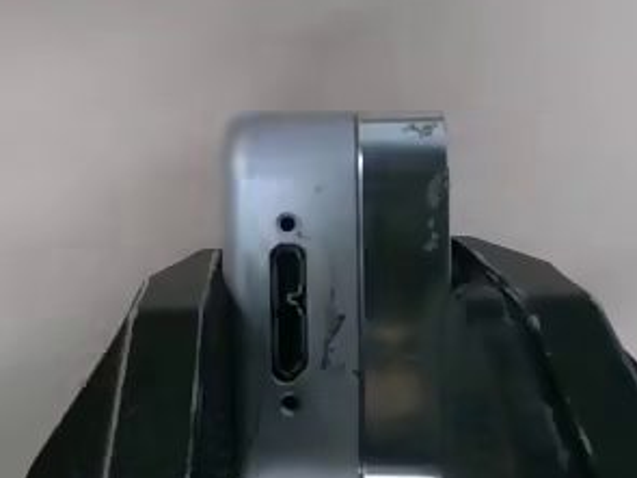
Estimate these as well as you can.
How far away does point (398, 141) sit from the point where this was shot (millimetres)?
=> 88 millimetres
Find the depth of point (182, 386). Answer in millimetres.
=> 68 millimetres
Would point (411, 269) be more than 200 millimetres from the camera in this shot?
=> no
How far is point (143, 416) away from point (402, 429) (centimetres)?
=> 3.2 centimetres
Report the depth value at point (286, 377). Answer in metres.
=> 0.088 metres
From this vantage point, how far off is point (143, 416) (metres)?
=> 0.066 metres
